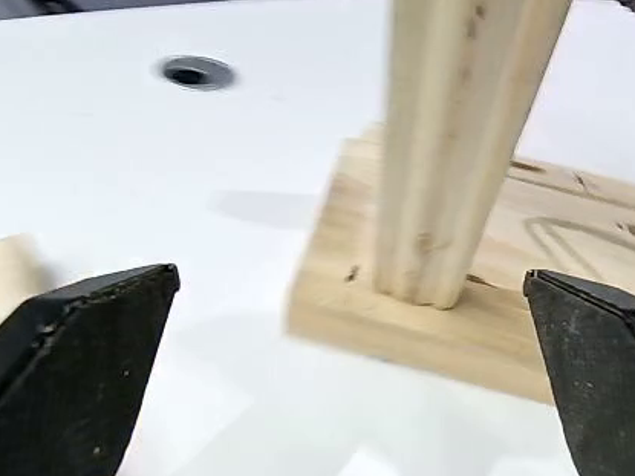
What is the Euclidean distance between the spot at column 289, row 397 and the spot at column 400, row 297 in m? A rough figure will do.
0.06 metres
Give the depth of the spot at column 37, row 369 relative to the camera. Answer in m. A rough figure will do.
0.06 metres
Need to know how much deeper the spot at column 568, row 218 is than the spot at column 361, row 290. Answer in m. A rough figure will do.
0.06 metres
